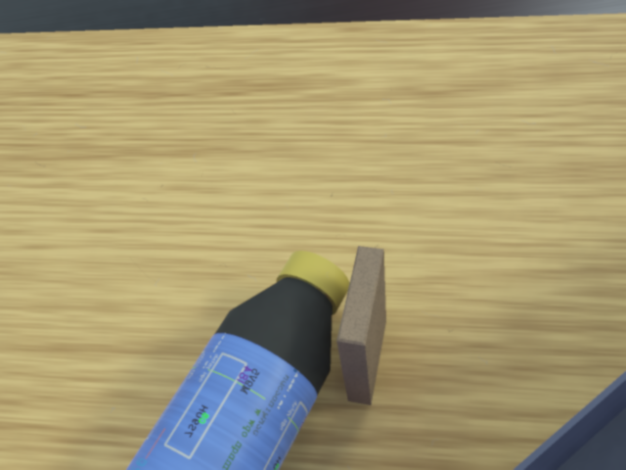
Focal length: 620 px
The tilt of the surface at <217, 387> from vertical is 84°.
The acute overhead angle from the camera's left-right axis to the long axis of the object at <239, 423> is 62°.
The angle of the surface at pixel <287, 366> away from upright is 52°.
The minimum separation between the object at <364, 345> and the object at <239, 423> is 6 mm.
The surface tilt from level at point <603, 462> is 0°.
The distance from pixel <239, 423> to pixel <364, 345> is 52 mm.
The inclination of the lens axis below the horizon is 55°.
